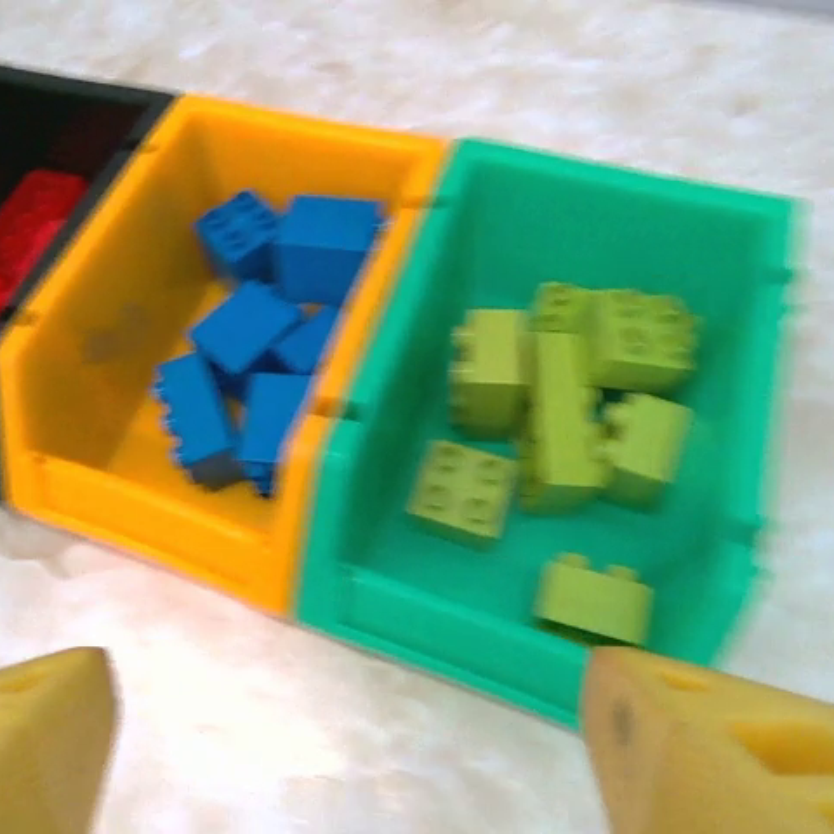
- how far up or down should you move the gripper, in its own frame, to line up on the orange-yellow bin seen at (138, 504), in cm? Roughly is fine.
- Down: 6 cm
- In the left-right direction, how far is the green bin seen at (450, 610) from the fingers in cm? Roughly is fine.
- Right: 3 cm
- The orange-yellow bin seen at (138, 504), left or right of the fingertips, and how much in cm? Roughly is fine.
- Left: 7 cm
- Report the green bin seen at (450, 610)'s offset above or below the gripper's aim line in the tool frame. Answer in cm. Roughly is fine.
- Down: 7 cm
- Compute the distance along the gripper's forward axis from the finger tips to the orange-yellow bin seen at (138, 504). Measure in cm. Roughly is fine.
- 14 cm
